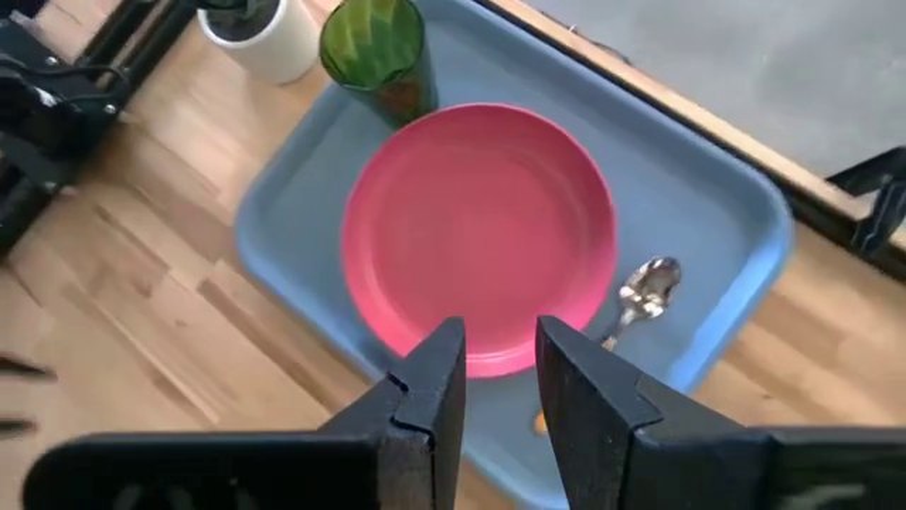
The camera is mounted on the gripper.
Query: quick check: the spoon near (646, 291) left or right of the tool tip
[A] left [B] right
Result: [B] right
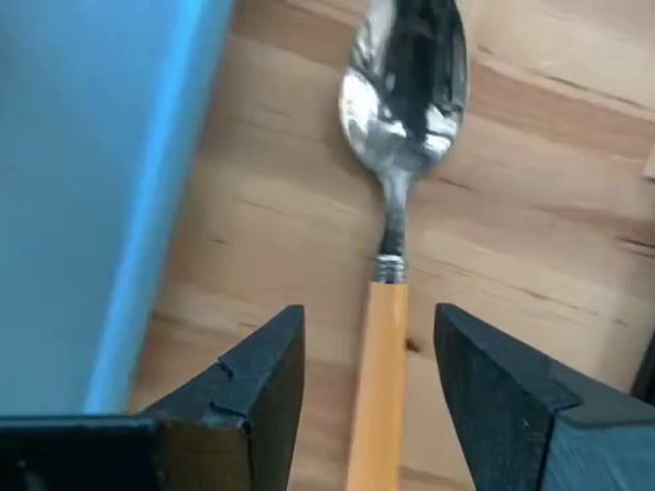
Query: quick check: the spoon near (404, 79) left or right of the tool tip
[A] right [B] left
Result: [A] right
